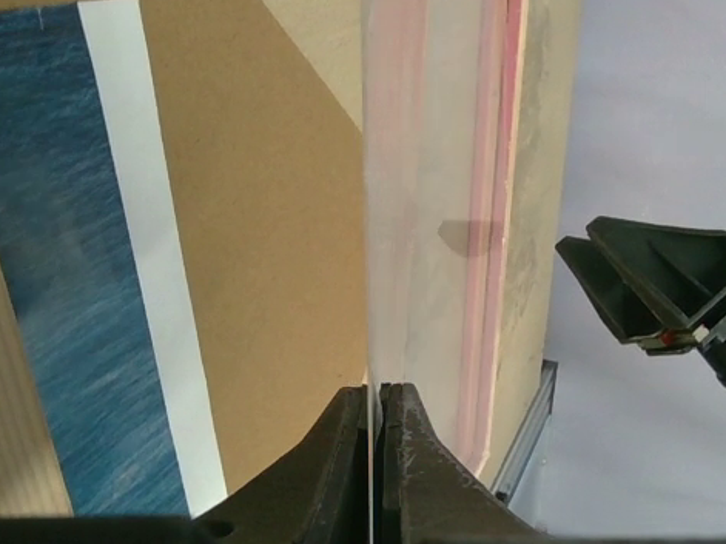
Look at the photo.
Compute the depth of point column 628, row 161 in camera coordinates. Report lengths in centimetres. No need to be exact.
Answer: ~62 cm
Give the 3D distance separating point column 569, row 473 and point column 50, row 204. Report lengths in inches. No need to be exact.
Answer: ~32 in
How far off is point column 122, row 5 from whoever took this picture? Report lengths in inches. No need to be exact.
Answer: ~6 in
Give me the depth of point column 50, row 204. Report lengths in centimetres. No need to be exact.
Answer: ~14 cm
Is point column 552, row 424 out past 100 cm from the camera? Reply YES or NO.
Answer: NO
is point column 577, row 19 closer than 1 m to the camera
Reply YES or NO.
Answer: YES
